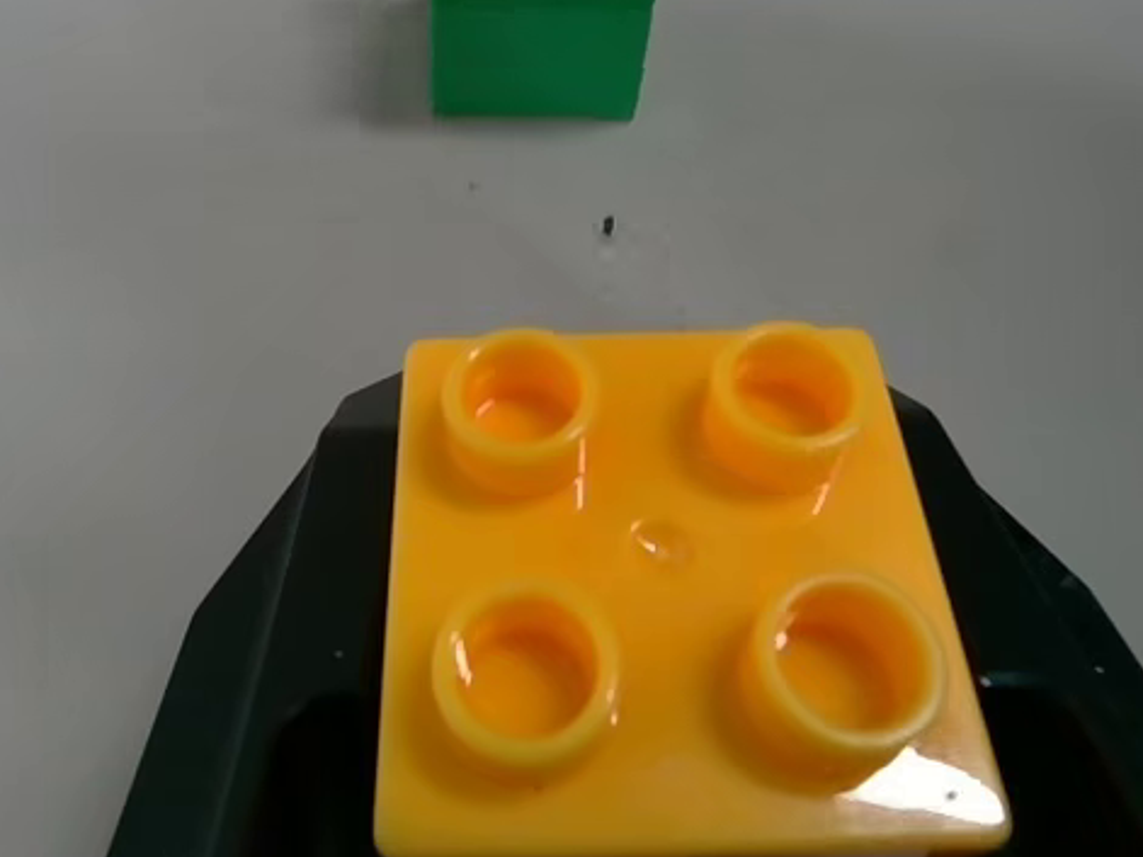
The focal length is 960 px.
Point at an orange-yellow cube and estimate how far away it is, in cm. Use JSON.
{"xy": [678, 678], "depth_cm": 5.8}
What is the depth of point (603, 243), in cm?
13.6
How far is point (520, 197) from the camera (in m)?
0.140
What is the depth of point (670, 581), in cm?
6.1
